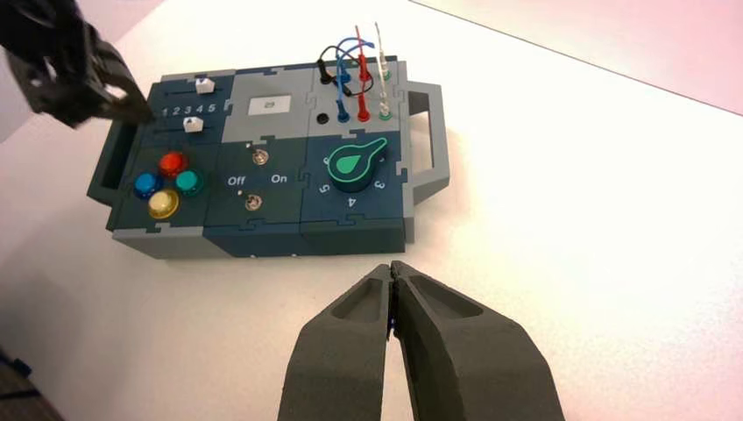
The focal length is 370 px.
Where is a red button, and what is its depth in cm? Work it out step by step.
Position in the image: (173, 162)
Endpoints: (161, 172), (183, 155)
Span in pixels = √((183 - 161)² + (172 - 155)²) = 28 px
Real span ≈ 2.9 cm
Distance from the camera = focal length × real span / span in pixels = 370 × 2.9 / 28 = 38.3 cm
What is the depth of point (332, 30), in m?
0.587
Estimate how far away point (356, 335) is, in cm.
8.0
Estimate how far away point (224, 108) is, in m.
0.431
